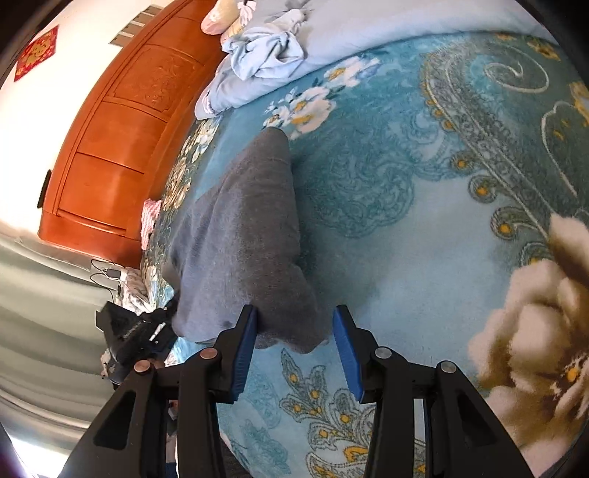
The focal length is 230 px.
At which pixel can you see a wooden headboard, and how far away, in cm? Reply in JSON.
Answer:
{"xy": [117, 147], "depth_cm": 67.7}

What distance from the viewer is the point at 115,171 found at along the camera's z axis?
0.702 m

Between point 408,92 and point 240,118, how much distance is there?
0.403m

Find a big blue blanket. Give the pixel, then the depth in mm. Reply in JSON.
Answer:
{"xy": [423, 239], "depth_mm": 130}

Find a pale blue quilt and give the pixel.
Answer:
(265, 59)

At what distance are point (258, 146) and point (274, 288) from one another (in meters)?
0.147

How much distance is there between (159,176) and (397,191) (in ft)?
3.336

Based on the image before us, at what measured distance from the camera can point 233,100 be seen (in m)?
0.425

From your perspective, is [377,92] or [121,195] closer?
[377,92]

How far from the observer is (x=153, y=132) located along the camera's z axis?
2.513 ft

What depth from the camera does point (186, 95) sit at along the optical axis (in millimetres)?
801

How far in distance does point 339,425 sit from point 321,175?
22.6 cm

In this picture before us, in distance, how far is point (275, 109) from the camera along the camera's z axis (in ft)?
1.115

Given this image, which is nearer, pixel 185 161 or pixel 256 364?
pixel 256 364

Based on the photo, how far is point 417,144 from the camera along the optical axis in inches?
5.67

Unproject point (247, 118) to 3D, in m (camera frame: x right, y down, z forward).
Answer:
(-0.098, -0.286, 0.414)

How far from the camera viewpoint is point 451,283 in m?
0.110

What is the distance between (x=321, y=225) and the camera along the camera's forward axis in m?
0.199

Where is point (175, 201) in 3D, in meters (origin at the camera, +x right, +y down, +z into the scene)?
(-0.389, -0.169, 0.658)

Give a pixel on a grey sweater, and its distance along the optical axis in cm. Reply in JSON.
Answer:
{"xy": [243, 235], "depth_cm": 15.9}

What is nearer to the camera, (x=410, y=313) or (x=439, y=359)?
(x=439, y=359)
